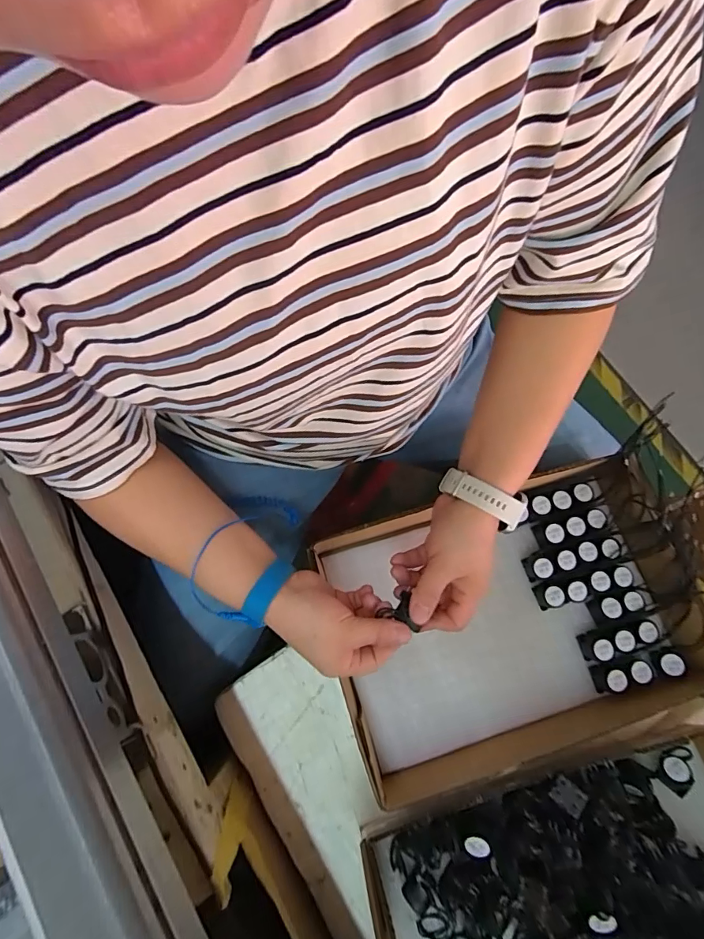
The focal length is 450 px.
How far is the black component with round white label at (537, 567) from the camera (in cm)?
49.0
